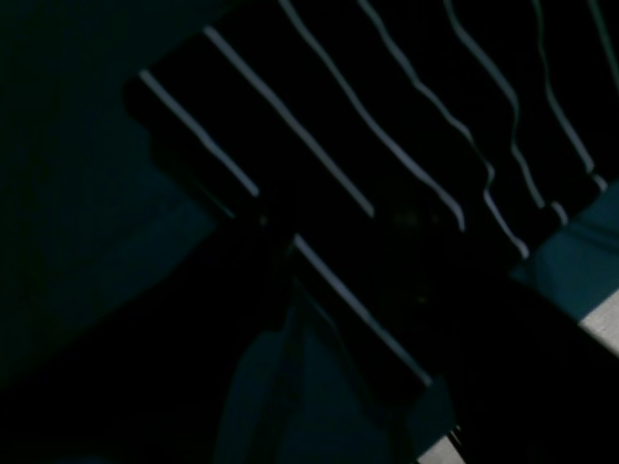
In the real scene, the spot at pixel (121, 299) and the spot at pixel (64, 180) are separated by 5.6 centimetres, point to point.
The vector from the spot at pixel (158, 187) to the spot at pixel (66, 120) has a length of 4.6 centimetres.
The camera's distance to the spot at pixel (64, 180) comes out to 16.1 centimetres.
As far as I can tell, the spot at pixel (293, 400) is 16.7 centimetres from the camera.
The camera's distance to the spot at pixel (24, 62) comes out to 15.9 centimetres.
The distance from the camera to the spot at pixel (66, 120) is 16.0 centimetres.
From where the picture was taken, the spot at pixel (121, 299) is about 16.3 centimetres away.
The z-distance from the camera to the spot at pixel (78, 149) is 16.1 centimetres.
